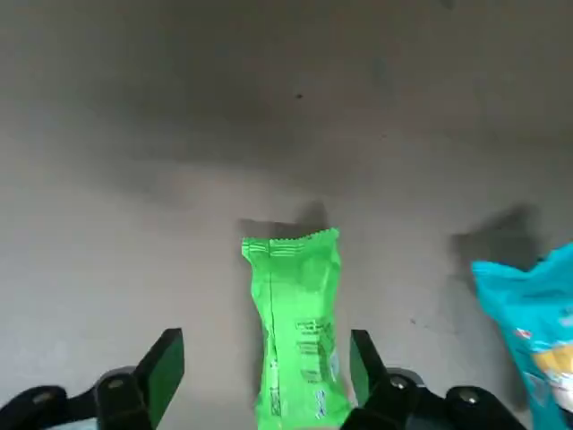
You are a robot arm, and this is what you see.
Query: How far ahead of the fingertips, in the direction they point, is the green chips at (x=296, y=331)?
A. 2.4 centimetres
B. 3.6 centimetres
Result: A.
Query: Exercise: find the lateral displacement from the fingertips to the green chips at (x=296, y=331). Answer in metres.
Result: 0.013 metres right
